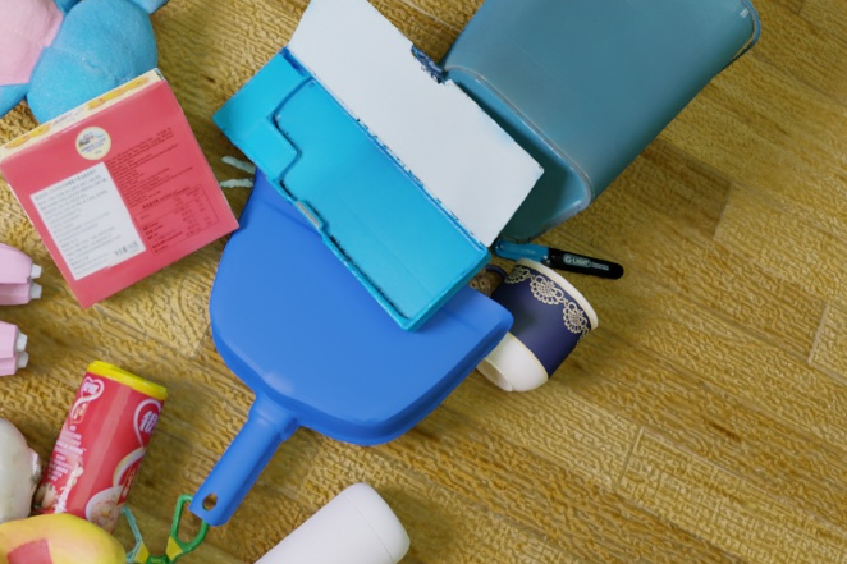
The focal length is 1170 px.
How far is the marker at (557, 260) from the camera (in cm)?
103.9
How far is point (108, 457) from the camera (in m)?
0.874
